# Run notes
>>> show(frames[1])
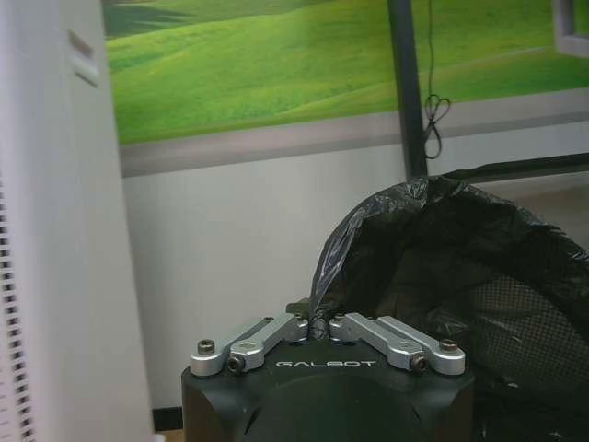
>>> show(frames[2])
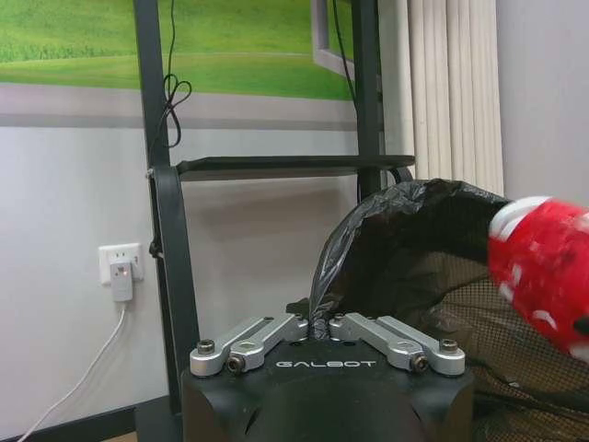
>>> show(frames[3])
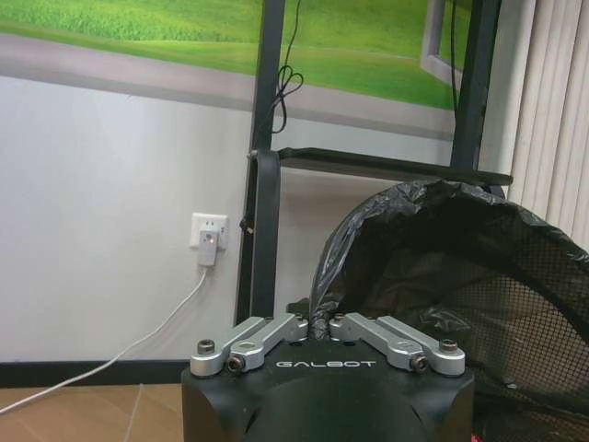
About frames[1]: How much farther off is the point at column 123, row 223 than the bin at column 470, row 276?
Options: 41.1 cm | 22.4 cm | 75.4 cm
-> 41.1 cm
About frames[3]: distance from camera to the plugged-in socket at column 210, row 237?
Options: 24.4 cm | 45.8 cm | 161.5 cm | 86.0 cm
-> 86.0 cm
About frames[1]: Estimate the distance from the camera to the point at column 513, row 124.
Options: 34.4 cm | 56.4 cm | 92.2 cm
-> 92.2 cm
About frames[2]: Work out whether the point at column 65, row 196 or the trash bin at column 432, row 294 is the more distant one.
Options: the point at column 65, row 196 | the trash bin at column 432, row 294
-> the point at column 65, row 196
